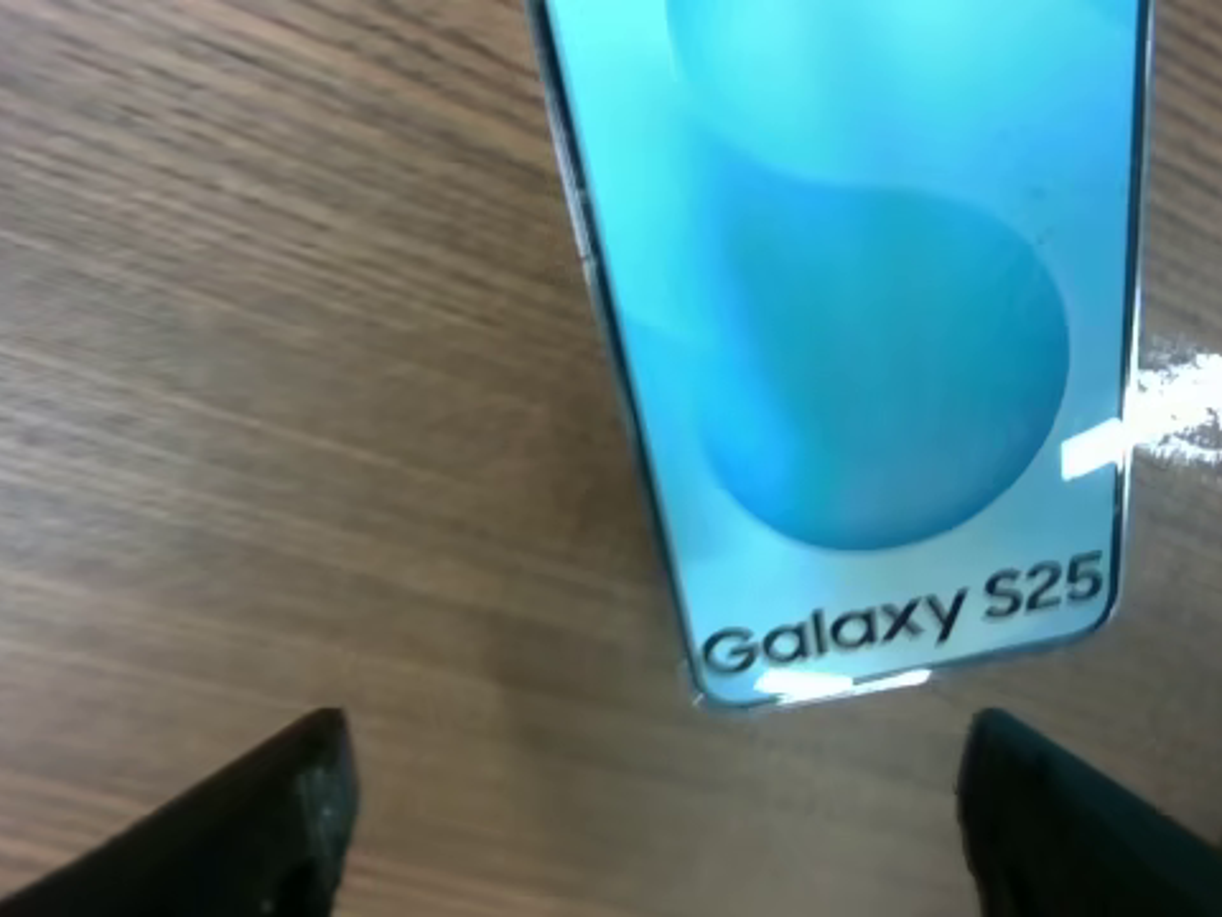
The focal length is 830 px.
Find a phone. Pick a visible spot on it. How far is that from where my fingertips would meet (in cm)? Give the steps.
Where the fingertips would meet: pixel (659, 753), depth ≈ 9.5 cm
Phone: pixel (851, 164), depth ≈ 9.7 cm
Ahead = object depth − fingertip depth = 9.7 − 9.5 = 0.2 cm
Right of the fingertips ≈ 2.3 cm
Down from the fingertips ≈ -6.9 cm
Straight-line distance = √(ahead² + right² + down²) = √(0.2² + 2.3² + (-6.9)²) = 7.3 cm
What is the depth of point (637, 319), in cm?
10.4
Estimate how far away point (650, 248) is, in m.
0.100
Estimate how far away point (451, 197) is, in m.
0.103
